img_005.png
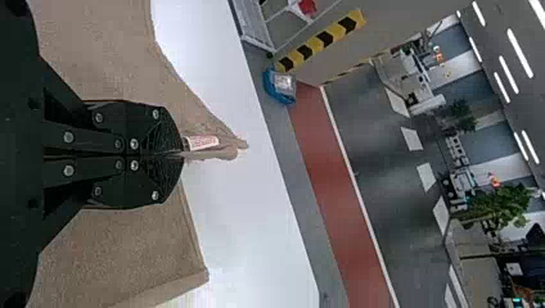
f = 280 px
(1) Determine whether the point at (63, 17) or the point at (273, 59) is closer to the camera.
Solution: point at (63, 17)
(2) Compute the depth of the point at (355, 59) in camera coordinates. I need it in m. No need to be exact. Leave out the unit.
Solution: 2.6
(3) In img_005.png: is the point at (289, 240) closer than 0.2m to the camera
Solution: nope
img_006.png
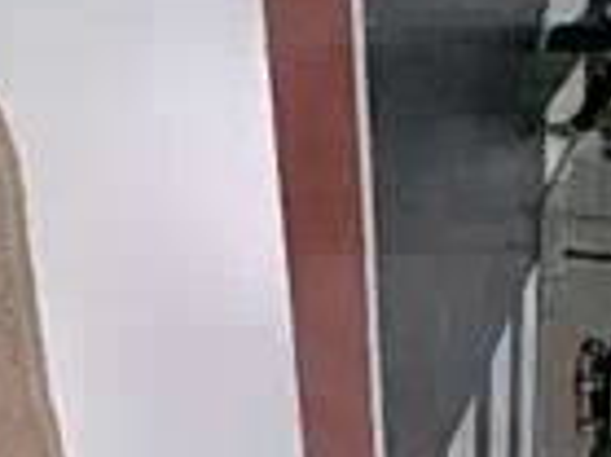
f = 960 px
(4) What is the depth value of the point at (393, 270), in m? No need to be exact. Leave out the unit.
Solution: 3.7
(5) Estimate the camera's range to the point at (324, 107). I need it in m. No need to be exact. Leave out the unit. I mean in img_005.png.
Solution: 3.3
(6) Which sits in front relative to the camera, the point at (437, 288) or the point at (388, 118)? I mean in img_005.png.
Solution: point at (437, 288)
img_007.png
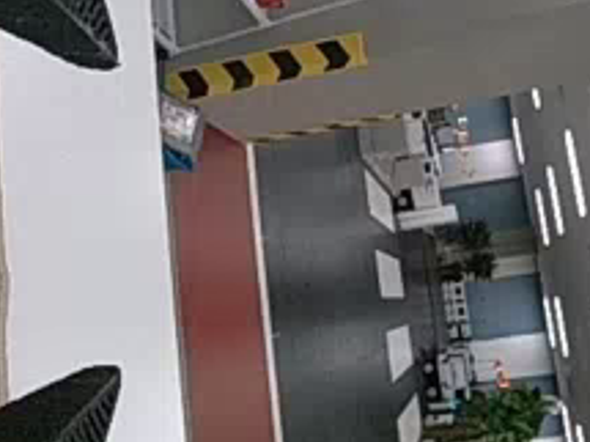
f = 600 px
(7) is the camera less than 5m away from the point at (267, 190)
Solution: yep
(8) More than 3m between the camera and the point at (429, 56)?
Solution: nope
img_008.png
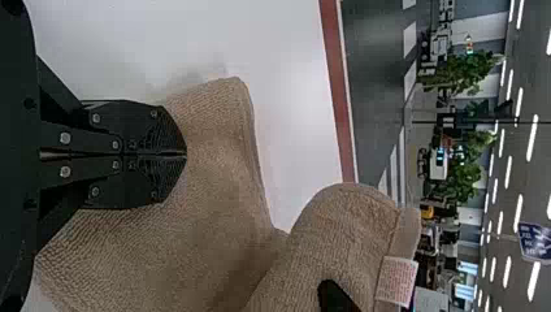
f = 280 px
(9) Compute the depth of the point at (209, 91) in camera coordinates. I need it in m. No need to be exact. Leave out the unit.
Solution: 0.2
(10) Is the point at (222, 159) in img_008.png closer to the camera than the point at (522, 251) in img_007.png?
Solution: yep
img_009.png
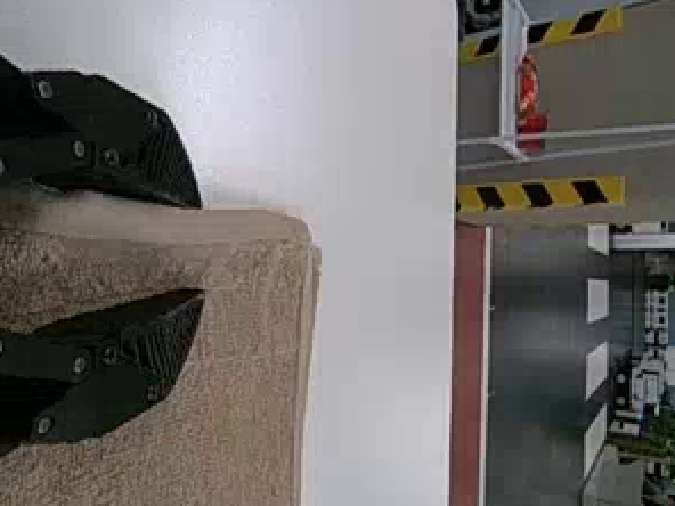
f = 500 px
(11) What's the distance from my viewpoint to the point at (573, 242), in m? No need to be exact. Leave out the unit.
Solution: 5.3
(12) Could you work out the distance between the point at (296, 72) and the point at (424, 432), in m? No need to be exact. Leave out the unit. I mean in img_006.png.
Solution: 2.1
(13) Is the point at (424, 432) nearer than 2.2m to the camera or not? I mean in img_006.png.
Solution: nope
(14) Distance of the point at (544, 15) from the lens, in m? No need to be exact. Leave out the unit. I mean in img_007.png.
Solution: 2.0
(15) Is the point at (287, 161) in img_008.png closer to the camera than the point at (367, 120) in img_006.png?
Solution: yep
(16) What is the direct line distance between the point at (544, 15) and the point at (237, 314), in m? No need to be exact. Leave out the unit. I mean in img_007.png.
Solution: 2.0
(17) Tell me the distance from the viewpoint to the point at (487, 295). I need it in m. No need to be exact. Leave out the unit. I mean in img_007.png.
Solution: 10.8
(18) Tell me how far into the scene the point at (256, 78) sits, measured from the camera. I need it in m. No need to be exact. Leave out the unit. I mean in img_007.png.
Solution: 2.3
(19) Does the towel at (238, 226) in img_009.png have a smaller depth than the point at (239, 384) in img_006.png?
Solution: yep
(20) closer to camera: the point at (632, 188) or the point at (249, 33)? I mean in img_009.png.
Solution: point at (249, 33)
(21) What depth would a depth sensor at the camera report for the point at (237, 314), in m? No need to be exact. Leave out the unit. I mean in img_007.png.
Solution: 3.0
